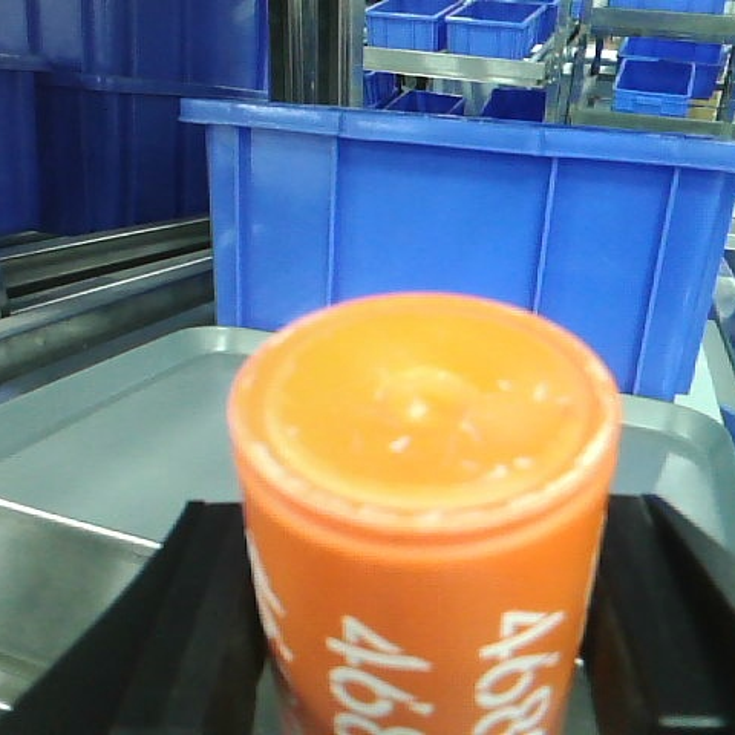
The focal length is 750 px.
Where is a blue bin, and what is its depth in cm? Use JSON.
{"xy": [513, 213], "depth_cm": 46.0}
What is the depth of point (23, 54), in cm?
76.2
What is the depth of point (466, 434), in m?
0.08
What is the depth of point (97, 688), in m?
0.07
